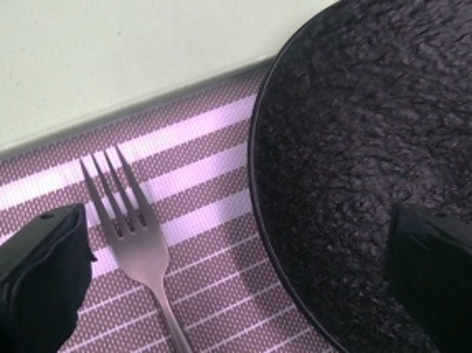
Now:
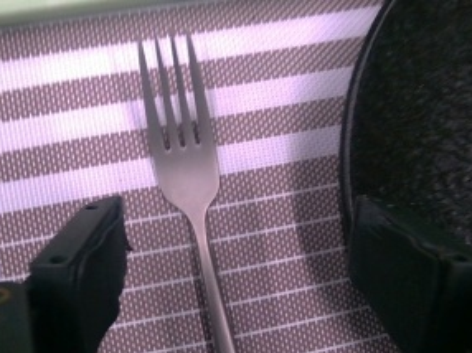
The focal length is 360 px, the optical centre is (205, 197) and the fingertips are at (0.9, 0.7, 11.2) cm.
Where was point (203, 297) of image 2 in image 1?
[177, 352]
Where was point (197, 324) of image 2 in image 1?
out of view
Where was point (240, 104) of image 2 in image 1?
[171, 188]
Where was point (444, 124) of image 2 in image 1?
[329, 168]
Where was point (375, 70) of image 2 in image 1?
[263, 143]
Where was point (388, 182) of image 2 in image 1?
[297, 222]
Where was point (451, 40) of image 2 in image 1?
[314, 109]
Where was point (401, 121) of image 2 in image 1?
[295, 174]
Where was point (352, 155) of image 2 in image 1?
[262, 210]
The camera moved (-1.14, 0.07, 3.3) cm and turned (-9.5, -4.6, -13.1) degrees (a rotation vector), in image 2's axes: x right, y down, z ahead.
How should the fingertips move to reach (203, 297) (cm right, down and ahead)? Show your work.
Same point in image 1: (177, 352)
Lens distortion: small
With the camera's turn undone = (177, 352) rotated by (9.5, 4.6, 13.1) degrees = (181, 279)
Parallax in x = 181 − 203 = -22 px
Pixels from centre = 181 − 205 = -24 px
Depth = (focal length × move right − pixels from centre × move ahead) / parallax = (360 × (-1.14) − (-24) × 3.3) / (-22) = (-410.4 − (-79.2)) / (-22) = -331.2 / (-22) = 15.1 cm
Right of the camera = (x − centre x) × depth / focal length = (203 − 205) × 15.1 / 360 = -0.1 cm
Down from the camera = (y − centre y) × depth / focal length = (297 − 197) × 15.1 / 360 = 4.2 cm
Offset = (right, down, depth) − fingertips = (-0.1, 4.2, 15.1) − (0.9, 0.7, 11.2) = (-1.0, 3.5, 3.9) cm
Is that point where the fingertips would close? no
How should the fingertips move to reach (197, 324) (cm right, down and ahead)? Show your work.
Same point in image 1: out of view, so can't triangulate
Depth by eye ≈ 14.1 cm
Right of the camera = (x − centre x) × depth / focal length = (197 − 205) × 14.1 / 360 = -0.3 cm
Down from the camera = (y − centre y) × depth / focal length = (324 − 197) × 14.1 / 360 = 5.0 cm
Offset = (right, down, depth) − fingertips = (-0.3, 5.0, 14.1) − (0.9, 0.7, 11.2) = (-1.2, 4.3, 2.9) cm
Is that point where the fingertips would close? no
